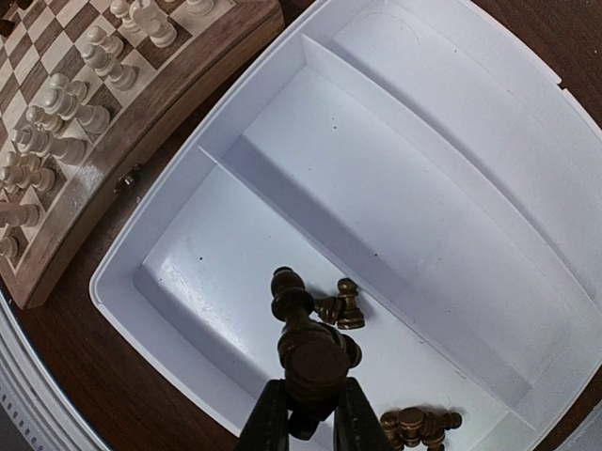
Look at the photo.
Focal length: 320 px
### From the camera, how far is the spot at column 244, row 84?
about 14.3 cm

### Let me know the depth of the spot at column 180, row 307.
about 18.2 cm

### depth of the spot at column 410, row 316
about 17.1 cm

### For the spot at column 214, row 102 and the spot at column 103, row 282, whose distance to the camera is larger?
the spot at column 214, row 102

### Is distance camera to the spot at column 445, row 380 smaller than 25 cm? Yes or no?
yes

